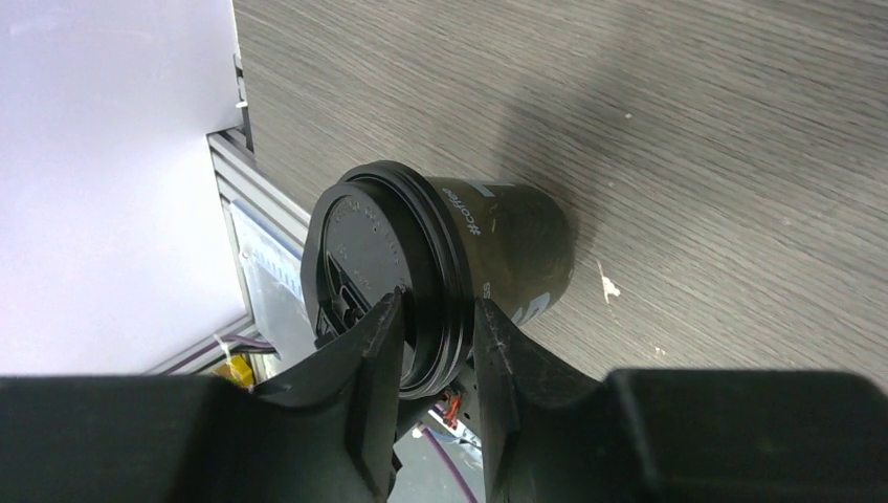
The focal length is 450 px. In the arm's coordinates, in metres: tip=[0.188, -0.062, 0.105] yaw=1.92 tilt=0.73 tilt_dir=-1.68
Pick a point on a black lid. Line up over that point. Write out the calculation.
Black lid: pixel (383, 245)
Going straight down, the gripper lands at: (527, 236)
Error right in the picture ≈ -0.020 m
Error up in the picture ≈ 0.017 m
Picture right, in the arm's axes = (cos(yaw), sin(yaw)) = (cos(1.92), sin(1.92)) = (-0.342, 0.940)
Picture up, in the arm's axes = (-sin(yaw), cos(yaw)) = (-0.940, -0.342)
Move = error right * picture right + error up * picture up = -0.020 * (-0.342, 0.940) + 0.017 * (-0.940, -0.342) = (-0.009, -0.025) m
Target = tip + move = (0.188, -0.062) + (-0.009, -0.025) = (0.179, -0.087) m
Length of the move = sqrt((-0.009)^2 + (-0.025)^2) = 0.027 m
Lined up before the move (within 0.02 m)? 0.027 >= 0.02, so no
